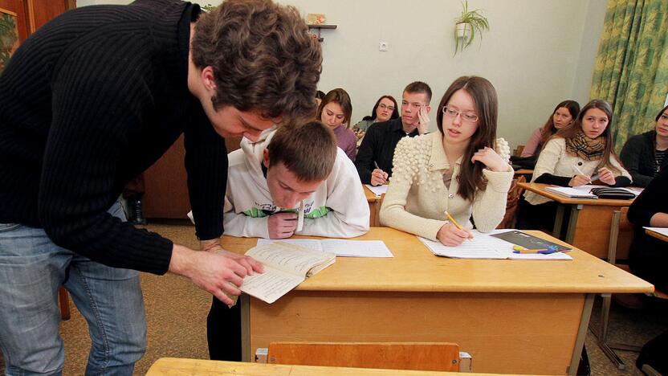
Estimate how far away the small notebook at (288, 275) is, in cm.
100.9
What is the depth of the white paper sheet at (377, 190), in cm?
238.4
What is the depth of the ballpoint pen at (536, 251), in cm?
123.8
